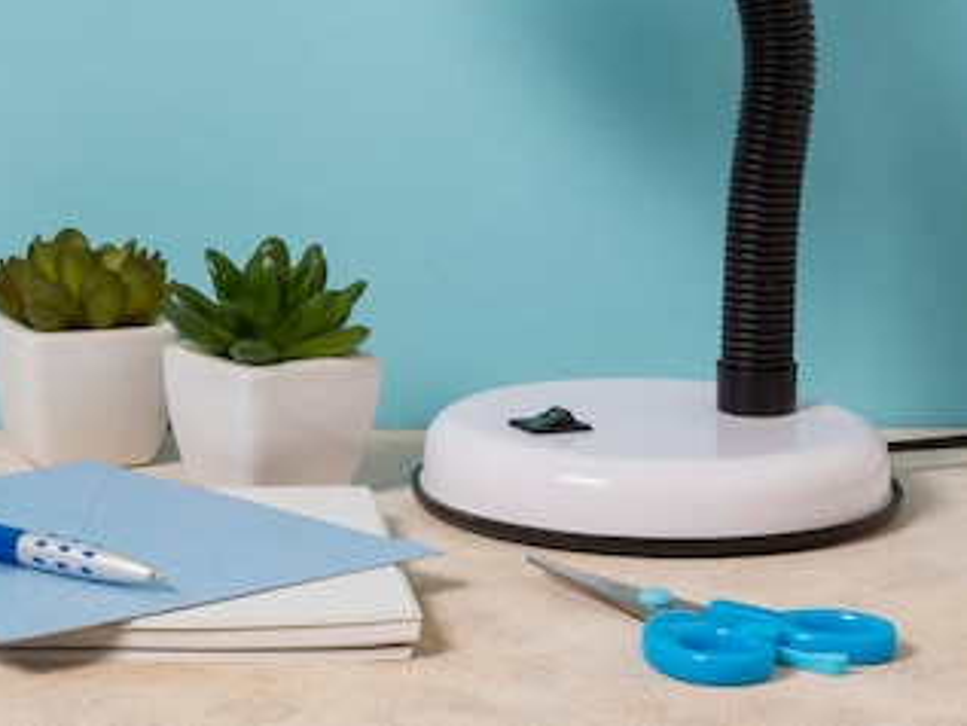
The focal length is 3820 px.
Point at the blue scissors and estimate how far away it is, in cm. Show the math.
Position in the image: (736, 632)
Opposite edges: (532, 562), (892, 657)
Size in the image = √((892 - 532)² + (657 - 562)²) = 372 px
True size ≈ 11.3 cm
Depth = focal length · true size / size in the image = 3820 · 11.3 / 372 = 116.0 cm
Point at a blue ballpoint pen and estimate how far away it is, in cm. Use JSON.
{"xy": [13, 547], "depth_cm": 120.5}
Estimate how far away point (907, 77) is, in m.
1.484
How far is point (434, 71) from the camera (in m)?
1.488
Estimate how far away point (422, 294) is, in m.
1.495
